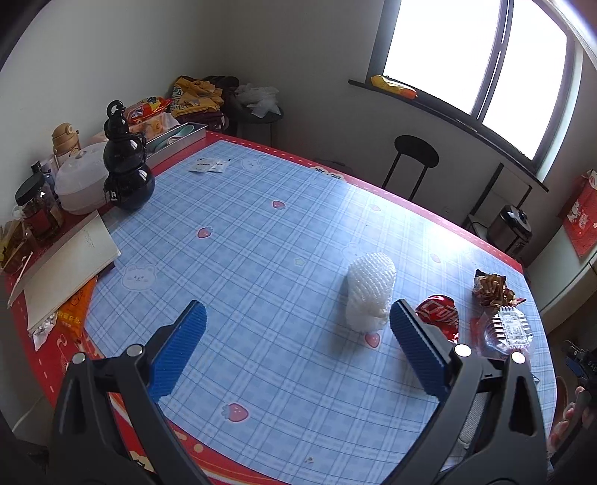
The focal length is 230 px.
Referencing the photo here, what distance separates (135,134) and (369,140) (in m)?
1.195

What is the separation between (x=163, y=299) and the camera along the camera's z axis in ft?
0.949

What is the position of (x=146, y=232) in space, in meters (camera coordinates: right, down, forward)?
(-0.288, -0.013, 0.365)

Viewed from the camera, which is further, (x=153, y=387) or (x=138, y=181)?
(x=138, y=181)

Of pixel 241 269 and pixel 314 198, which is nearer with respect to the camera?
pixel 241 269

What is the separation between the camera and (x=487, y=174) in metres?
1.055

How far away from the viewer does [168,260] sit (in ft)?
1.102

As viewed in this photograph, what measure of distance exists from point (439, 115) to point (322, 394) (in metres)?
1.346

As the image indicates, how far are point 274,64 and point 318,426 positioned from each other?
1.467m

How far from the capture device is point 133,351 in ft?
0.199

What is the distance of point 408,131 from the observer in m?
1.088

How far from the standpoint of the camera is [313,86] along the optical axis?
3.494ft

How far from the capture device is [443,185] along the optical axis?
48.63 inches

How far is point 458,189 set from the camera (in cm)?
120.4

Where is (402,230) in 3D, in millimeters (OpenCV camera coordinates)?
(236, -21, 488)

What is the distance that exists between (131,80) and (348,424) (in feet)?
4.043

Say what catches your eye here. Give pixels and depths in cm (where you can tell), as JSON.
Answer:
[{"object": "crushed red can", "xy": [438, 317], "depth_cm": 29.9}, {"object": "white lidded container", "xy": [80, 182]}, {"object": "clear plastic tray", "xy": [506, 329]}, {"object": "white foam net sleeve", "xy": [369, 294]}, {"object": "black gourd-shaped bottle", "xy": [127, 160], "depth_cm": 32.1}, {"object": "blue checked tablecloth", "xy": [261, 238], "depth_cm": 40.4}]

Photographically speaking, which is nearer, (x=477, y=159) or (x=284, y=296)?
(x=284, y=296)
